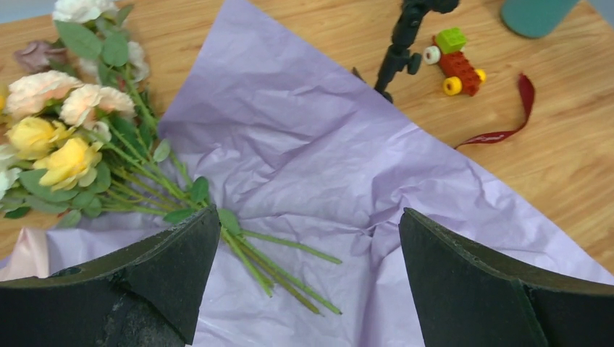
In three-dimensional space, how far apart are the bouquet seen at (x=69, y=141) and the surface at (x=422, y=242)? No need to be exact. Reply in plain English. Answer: The Euclidean distance from the bouquet seen at (x=69, y=141) to the surface at (x=422, y=242) measures 37 cm.
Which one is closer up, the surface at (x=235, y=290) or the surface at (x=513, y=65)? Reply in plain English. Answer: Of the surface at (x=513, y=65) and the surface at (x=235, y=290), the one nearer the lens is the surface at (x=235, y=290).
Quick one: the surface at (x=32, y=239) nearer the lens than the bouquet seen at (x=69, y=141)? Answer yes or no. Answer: Yes.
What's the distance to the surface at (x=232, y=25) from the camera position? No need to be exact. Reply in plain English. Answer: In camera coordinates, the surface at (x=232, y=25) has a depth of 25 cm.
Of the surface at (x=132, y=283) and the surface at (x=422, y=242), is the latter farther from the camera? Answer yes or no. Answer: Yes.
